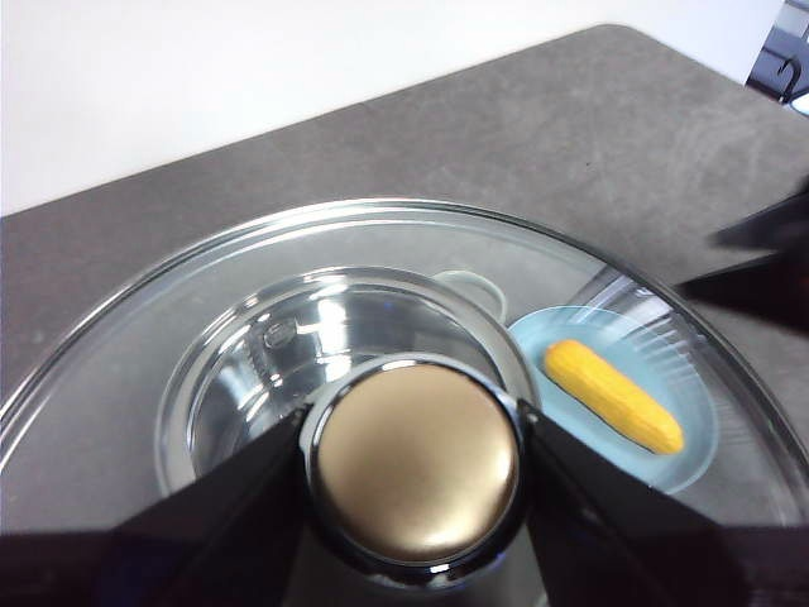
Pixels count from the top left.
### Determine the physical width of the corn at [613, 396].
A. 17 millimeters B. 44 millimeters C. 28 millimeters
B. 44 millimeters

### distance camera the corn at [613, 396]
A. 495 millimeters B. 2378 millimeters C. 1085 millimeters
A. 495 millimeters

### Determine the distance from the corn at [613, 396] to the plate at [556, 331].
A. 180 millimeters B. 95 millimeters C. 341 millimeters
B. 95 millimeters

